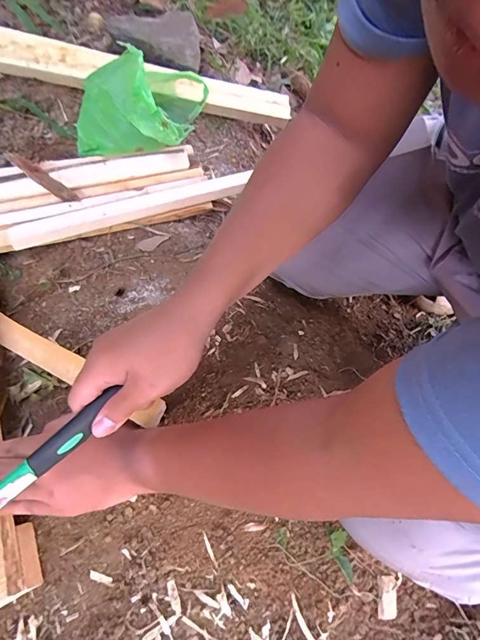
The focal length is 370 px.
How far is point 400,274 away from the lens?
495mm

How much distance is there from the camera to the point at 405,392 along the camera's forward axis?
0.621 feet

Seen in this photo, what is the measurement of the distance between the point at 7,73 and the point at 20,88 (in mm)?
41

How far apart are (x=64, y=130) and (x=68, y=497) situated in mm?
602

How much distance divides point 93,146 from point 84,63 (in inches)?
8.40

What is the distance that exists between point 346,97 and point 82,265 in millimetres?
408

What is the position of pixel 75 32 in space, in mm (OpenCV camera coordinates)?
(-318, -556, 708)

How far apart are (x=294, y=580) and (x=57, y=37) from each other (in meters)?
0.965

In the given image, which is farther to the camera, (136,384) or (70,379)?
(70,379)

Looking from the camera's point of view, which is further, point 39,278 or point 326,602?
point 39,278

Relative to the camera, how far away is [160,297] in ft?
1.696

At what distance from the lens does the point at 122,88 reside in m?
0.533

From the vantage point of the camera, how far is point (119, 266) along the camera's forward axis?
54.1 cm

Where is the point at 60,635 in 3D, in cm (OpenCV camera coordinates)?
(-17.2, 30.3, 35.1)

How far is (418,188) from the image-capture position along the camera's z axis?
44.8cm

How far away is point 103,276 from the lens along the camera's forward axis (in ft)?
1.744

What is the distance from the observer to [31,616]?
0.357 m

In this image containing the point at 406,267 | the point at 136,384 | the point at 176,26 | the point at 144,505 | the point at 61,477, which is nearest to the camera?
the point at 136,384

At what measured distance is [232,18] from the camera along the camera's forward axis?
84.3 cm

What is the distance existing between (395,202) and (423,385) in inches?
13.46

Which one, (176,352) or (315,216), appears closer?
(176,352)

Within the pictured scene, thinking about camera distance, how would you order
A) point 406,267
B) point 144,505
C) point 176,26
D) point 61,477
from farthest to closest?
point 176,26
point 406,267
point 144,505
point 61,477

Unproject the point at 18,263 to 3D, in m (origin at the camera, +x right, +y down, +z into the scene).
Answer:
(-0.331, -0.085, 0.548)
